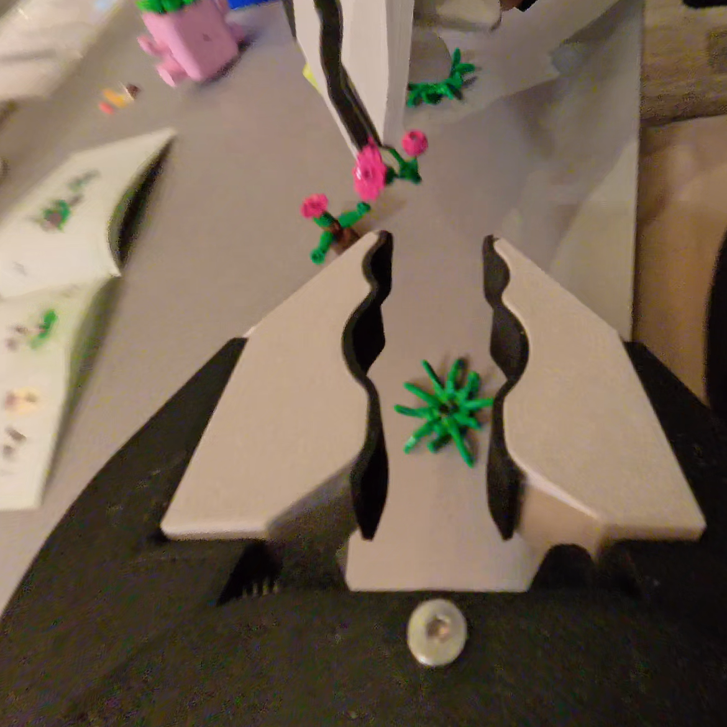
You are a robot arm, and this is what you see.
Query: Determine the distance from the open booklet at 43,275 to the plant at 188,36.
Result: 196 mm
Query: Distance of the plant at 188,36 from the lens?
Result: 362 mm
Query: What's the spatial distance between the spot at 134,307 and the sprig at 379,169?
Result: 235 mm
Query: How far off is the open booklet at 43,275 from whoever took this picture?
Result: 366 mm
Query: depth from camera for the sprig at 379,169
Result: 139 mm
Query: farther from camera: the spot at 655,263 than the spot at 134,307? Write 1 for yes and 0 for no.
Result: 0
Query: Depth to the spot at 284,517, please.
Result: 71 mm
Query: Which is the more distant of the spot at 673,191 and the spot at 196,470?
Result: the spot at 673,191
